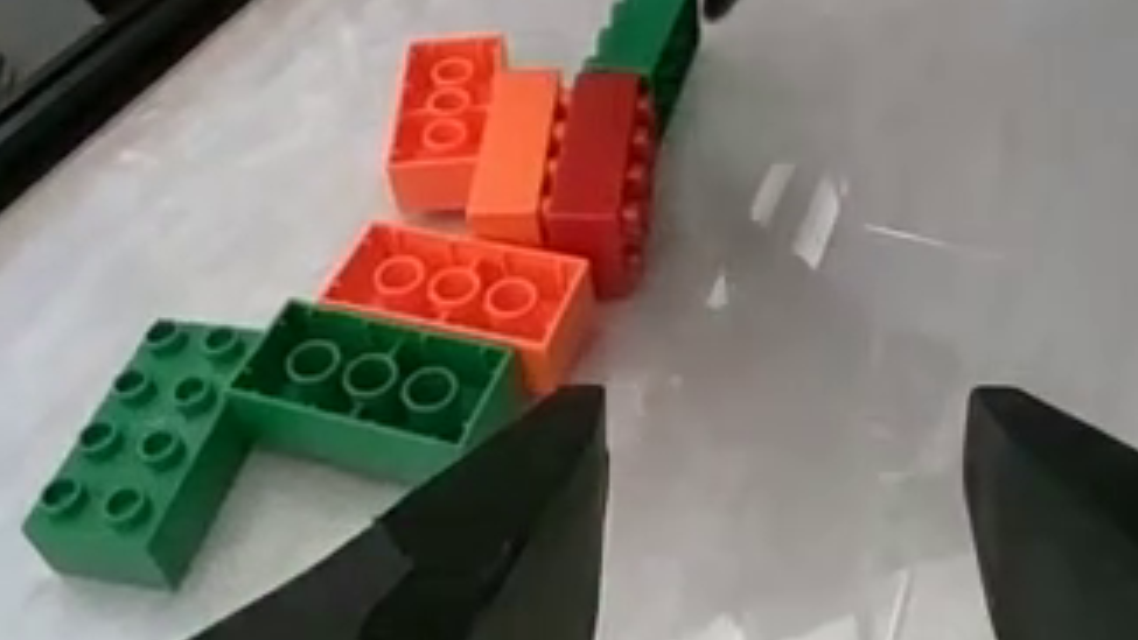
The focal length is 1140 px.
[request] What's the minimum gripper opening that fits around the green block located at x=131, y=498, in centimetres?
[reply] 3.5
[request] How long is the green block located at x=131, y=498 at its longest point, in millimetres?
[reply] 65
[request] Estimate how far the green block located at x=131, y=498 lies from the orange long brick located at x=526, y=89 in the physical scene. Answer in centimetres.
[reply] 15.4
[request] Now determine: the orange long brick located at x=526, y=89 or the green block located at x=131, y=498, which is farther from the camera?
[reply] orange long brick
